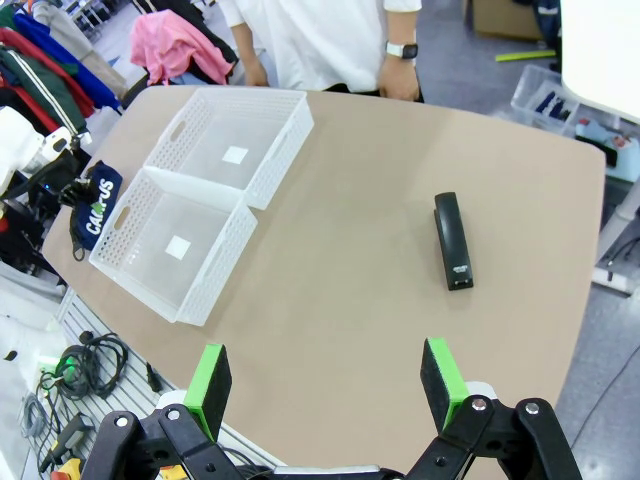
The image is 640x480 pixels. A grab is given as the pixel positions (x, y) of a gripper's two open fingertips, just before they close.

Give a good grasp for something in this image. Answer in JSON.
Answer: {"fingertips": [[433, 247], [471, 241]]}

